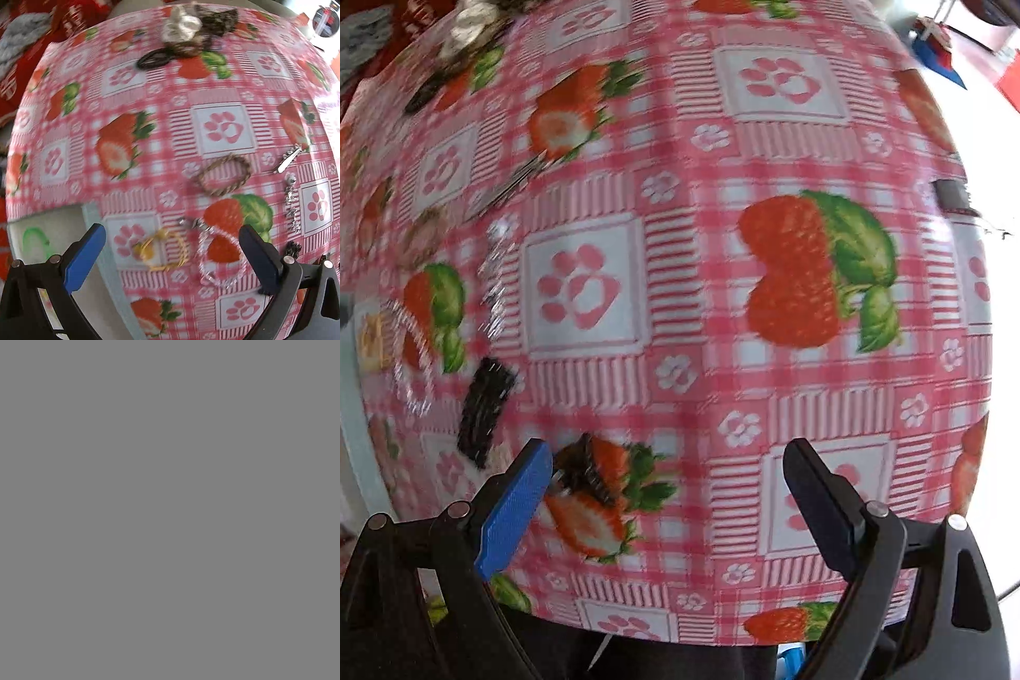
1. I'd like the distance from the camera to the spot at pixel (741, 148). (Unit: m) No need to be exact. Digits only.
0.15
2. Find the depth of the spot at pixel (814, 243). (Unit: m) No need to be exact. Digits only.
0.14
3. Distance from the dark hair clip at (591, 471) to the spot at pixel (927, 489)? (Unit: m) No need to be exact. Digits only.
0.20
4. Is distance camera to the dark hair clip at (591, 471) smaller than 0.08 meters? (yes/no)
no
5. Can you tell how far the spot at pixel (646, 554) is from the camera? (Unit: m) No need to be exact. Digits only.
0.16
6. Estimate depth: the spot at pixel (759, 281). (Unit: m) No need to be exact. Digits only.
0.15
